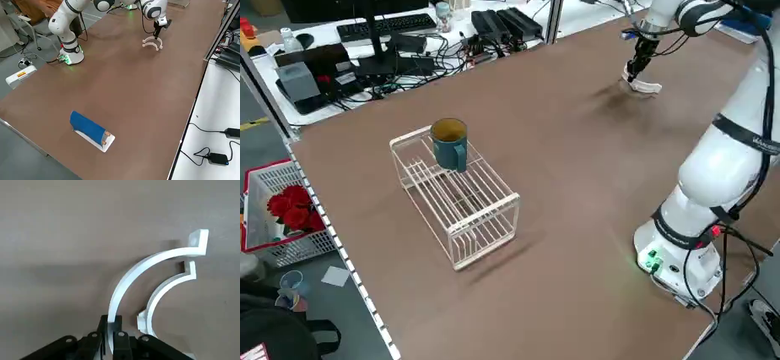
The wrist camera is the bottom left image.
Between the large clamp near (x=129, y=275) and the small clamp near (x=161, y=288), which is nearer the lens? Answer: the large clamp
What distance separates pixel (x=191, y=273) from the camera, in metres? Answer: about 0.160 metres
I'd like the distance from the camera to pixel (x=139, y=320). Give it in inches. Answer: about 6.6 inches
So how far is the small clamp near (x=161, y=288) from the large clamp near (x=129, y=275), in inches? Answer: about 2.0 inches
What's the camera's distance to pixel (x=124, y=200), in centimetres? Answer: about 18.1 centimetres
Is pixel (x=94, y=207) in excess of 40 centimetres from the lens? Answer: no
